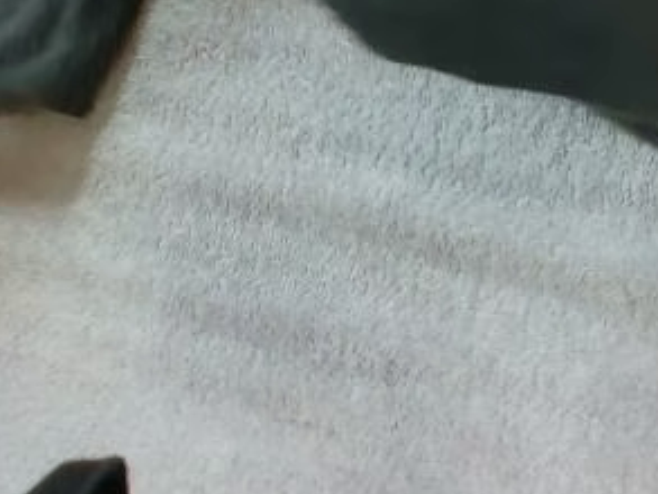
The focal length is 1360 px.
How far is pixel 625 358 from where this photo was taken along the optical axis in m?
0.371

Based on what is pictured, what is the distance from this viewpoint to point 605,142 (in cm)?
38.3

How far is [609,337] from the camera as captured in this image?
375 mm

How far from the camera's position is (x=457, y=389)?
404 millimetres

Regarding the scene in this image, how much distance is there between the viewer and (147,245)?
1.639 feet

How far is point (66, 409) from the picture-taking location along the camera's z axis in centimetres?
51.3

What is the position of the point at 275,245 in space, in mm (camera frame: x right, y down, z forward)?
(-18, 0, 459)

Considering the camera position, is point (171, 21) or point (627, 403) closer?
point (627, 403)

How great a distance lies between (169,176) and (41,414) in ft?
0.340

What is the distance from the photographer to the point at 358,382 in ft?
1.402

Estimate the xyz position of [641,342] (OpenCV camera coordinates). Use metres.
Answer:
(0.084, 0.026, 0.369)

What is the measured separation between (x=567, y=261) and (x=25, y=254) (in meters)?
0.245

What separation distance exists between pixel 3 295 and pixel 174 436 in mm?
118

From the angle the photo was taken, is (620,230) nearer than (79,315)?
Yes

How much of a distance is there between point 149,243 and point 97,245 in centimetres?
2.8

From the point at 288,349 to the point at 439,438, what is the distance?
66mm

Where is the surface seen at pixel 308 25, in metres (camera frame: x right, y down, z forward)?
(-0.007, -0.075, 0.463)

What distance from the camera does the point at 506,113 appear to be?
1.330 feet

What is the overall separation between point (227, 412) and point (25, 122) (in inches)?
6.76

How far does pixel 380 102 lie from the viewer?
0.437 metres

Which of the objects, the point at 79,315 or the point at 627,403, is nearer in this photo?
the point at 627,403
